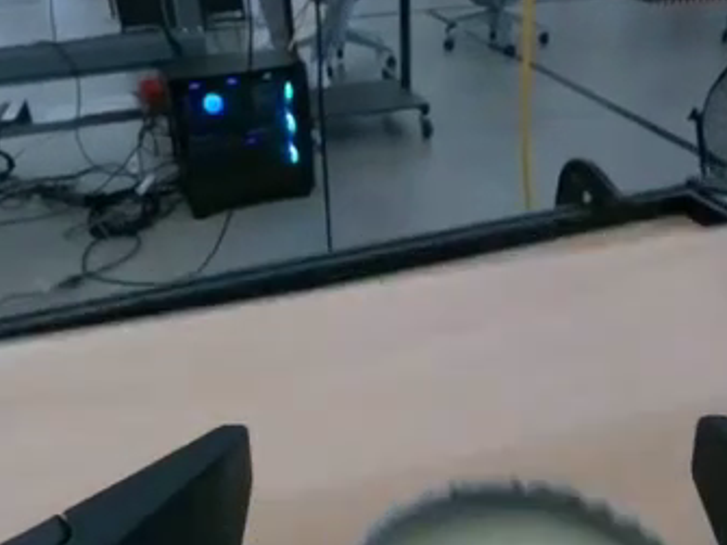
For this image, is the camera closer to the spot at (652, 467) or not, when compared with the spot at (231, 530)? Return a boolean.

False

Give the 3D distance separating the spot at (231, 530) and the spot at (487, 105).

11.3 feet

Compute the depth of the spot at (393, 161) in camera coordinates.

9.3 feet

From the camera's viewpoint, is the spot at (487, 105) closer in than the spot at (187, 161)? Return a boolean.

False

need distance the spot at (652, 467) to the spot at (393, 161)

8.9 feet

